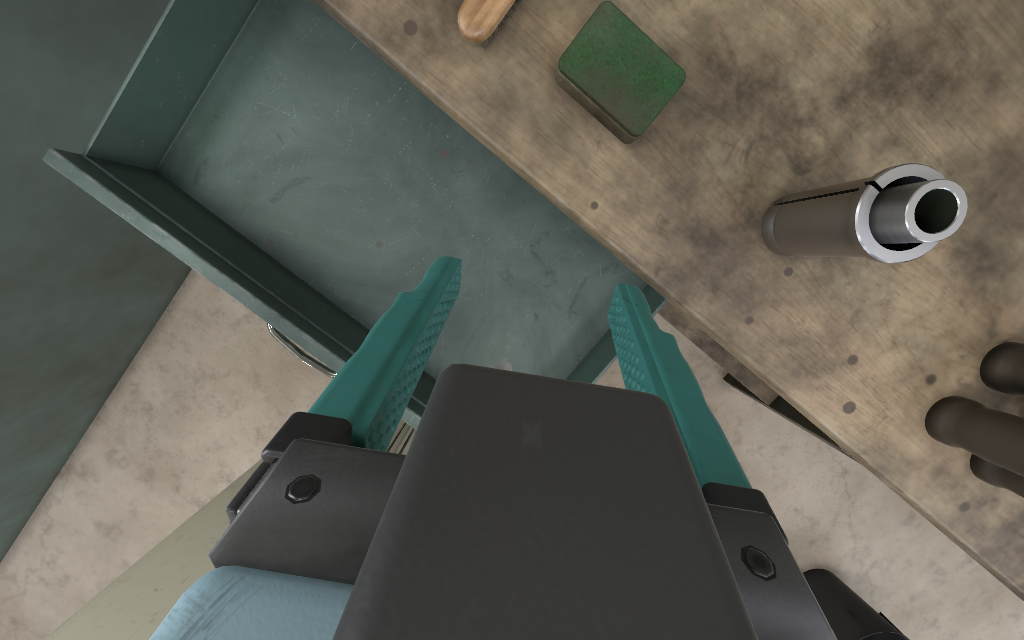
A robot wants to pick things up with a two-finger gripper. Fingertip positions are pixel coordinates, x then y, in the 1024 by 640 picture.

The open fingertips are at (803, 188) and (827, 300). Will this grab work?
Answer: No

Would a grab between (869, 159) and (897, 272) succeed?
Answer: Yes

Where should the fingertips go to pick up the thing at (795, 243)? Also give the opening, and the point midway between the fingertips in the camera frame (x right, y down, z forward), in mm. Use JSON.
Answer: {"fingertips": [[881, 270], [889, 158]], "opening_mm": 79, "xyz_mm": [270, -75, 274]}

